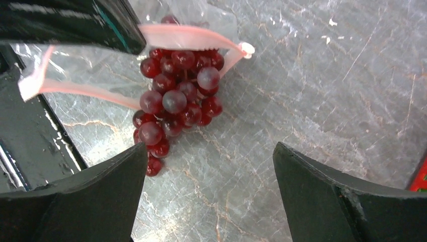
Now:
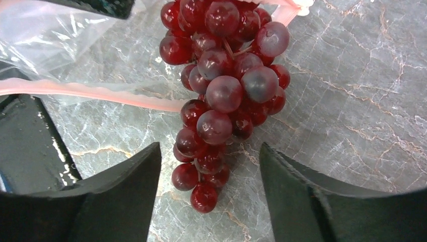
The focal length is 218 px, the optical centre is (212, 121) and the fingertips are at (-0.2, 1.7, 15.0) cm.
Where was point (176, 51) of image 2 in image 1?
[153, 69]
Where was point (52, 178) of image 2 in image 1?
[45, 142]
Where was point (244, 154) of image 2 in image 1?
[199, 133]
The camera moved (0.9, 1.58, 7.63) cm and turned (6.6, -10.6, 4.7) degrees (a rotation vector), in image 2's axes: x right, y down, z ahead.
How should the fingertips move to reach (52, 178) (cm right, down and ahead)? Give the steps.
Same point in image 1: (45, 142)
Lens distortion: small
Without the rotation = (45, 142) rotated by (-6.6, 10.6, -4.7) degrees = (102, 175)
Disparity in x = 102 - 52 = 50 px
Pixels from centre = 102 - 212 = -110 px
Depth = (focal length × move right - pixels from centre × move ahead) / disparity = (218 × 0.9 - (-110) × 7.63) / 50 = (196.2 - (-839.3)) / 50 = 1035.5 / 50 = 20.7 cm
Right of the camera ≈ -15.4 cm
Down from the camera ≈ 5.5 cm
Offset = (right, down, depth) - fingertips = (-15.4, 5.5, 20.7) - (-0.2, 1.7, 15.0) = (-15.2, 3.8, 5.7) cm
Between the fingers? no
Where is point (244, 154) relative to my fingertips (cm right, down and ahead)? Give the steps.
Same point in image 1: (199, 133)
Lens distortion: small
Without the rotation = (199, 133) rotated by (-6.6, 10.6, -4.7) degrees = (242, 158)
Disparity in y = 158 - 154 = 4 px, too small to triangulate
Estimated depth ≈ 17.7 cm
Right of the camera = (x - centre x) × depth / focal length = (244 - 212) × 17.7 / 218 = 2.6 cm
Down from the camera = (y - centre y) × depth / focal length = (154 - 121) × 17.7 / 218 = 2.7 cm
Offset = (right, down, depth) - fingertips = (2.6, 2.7, 17.7) - (-0.2, 1.7, 15.0) = (2.8, 1.0, 2.7) cm
Between the fingers? no
